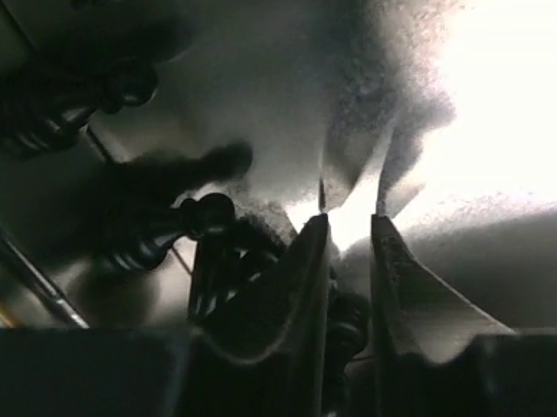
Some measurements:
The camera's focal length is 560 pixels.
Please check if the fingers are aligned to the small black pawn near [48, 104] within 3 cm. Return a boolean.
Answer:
false
